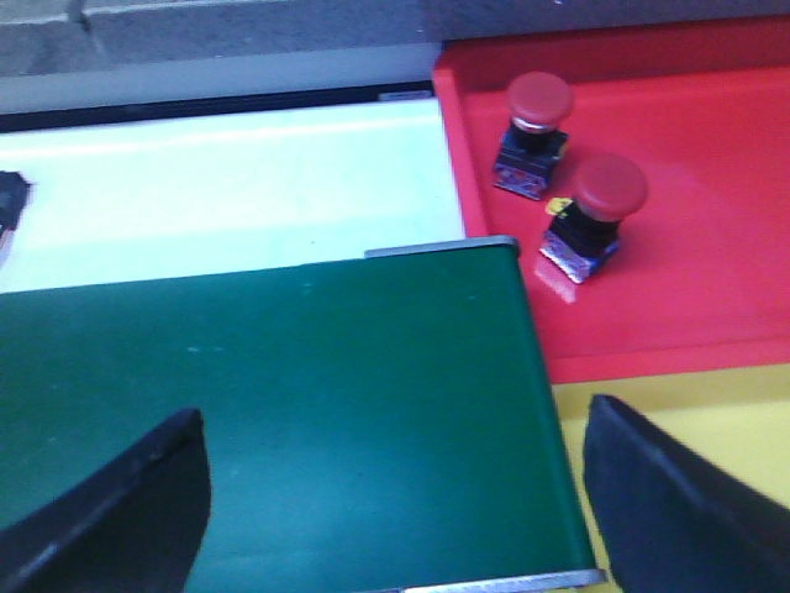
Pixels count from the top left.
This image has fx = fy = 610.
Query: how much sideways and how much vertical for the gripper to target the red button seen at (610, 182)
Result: 0.107m right, 0.009m up
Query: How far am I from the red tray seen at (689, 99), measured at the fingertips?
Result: 0.420m
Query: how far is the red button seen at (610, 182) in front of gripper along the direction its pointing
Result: 0.213m
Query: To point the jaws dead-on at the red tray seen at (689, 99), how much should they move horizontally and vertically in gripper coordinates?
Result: 0.208m right, 0.039m up
